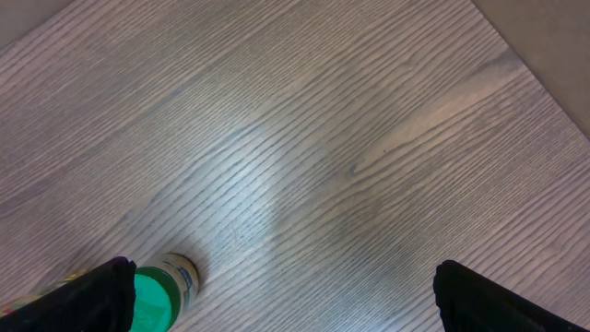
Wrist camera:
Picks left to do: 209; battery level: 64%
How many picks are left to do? There are 209 picks left to do.
Q: distance between the green-lidded jar located at (159, 290) and the point at (533, 195), in m? I get 0.431 m.
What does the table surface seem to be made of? It looks like wood, or a material with a wood-grain finish.
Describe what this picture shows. A wood-grain tabletop seen from above, with a small green-capped container lying near the lower left and two dark gripper fingers at the bottom edge.
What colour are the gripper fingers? Black.
